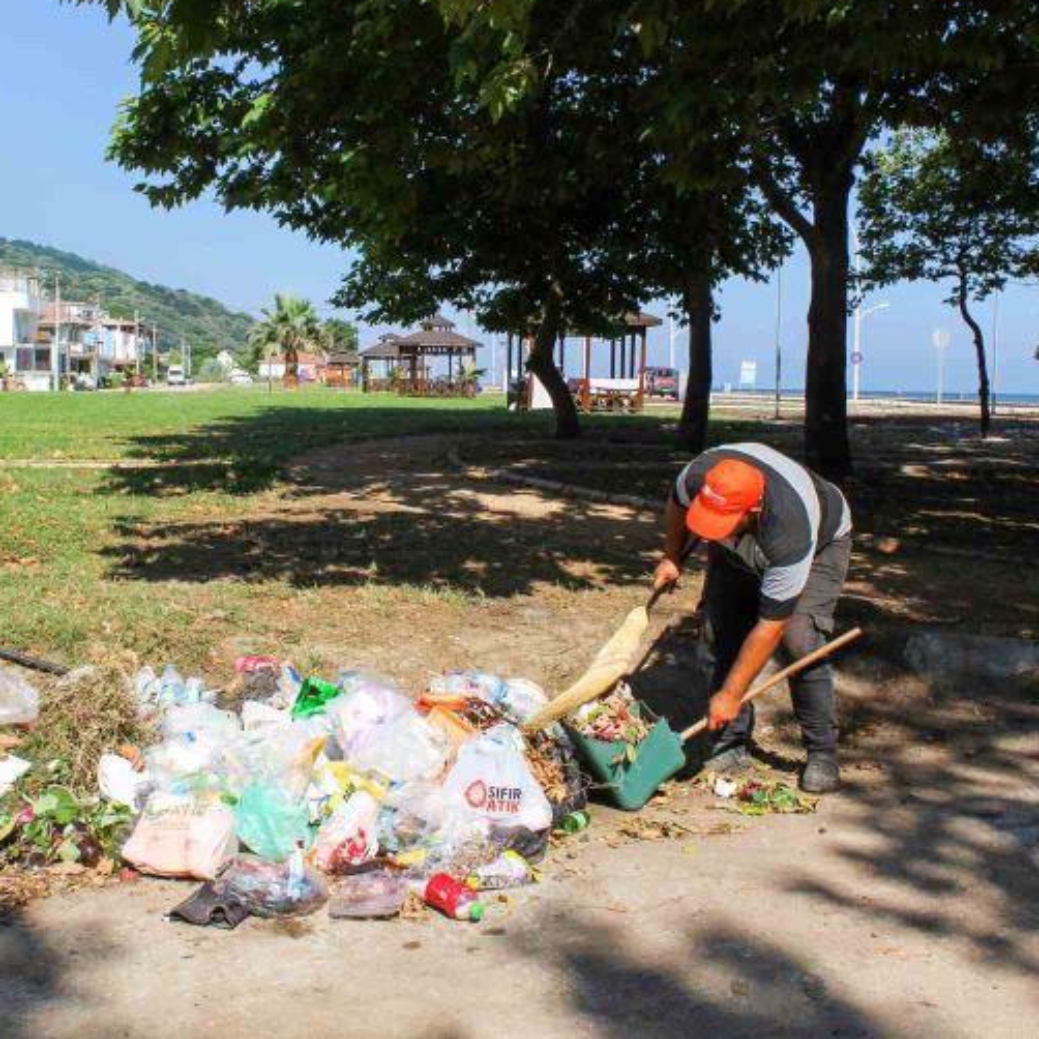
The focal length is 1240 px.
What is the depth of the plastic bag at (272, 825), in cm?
416.8
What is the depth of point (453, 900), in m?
3.842
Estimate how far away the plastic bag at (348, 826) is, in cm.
410.5
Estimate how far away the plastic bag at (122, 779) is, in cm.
448.8
